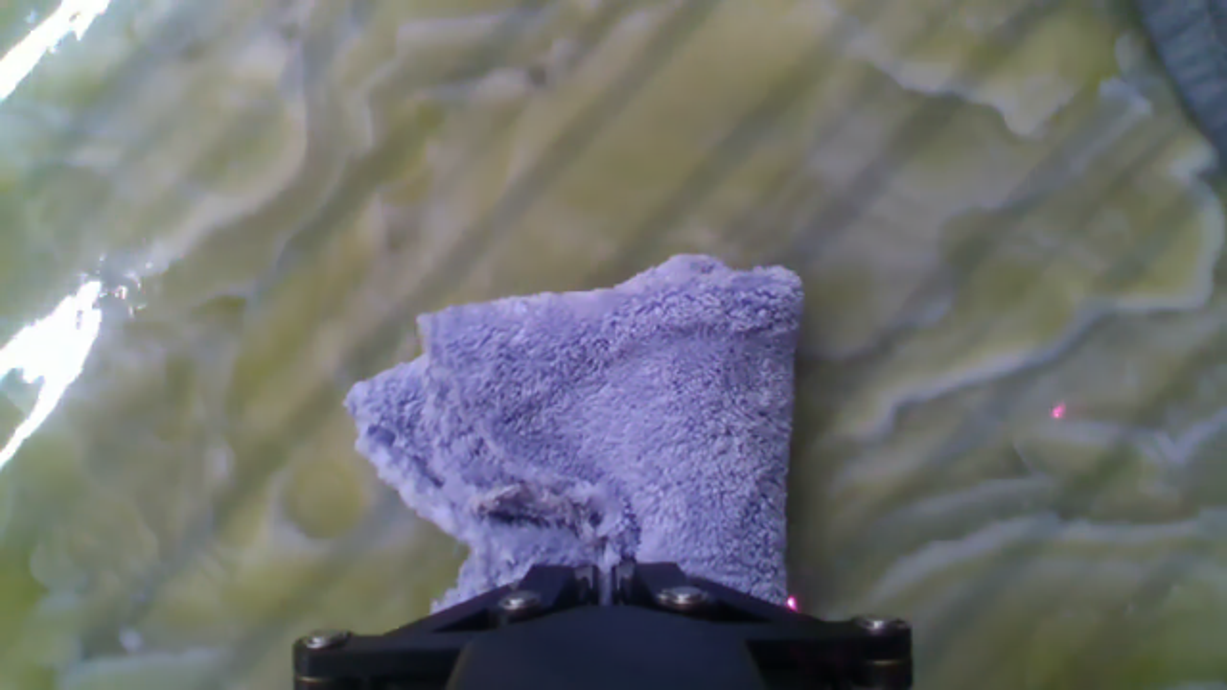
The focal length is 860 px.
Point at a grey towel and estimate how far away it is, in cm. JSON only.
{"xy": [578, 432], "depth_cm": 23.0}
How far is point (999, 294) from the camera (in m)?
0.284
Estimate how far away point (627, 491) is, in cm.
22.5
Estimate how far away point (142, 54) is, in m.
0.285
